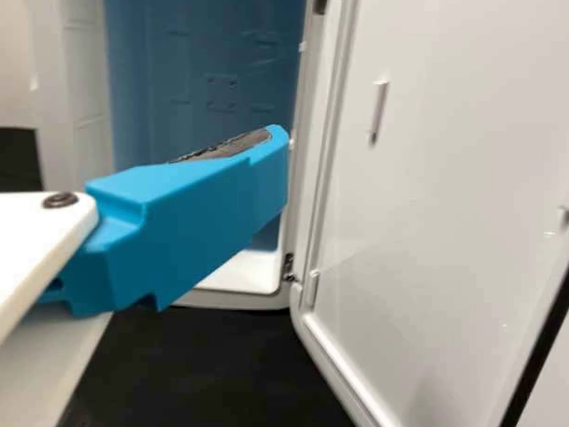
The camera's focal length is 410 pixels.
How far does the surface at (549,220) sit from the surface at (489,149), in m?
about 0.045 m
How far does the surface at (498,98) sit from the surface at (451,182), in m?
about 0.049 m
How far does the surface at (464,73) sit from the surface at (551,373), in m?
about 0.151 m
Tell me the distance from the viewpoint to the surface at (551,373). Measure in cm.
about 18.3 cm
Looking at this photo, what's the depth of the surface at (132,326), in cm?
about 41.9 cm
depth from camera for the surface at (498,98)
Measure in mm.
about 202 mm
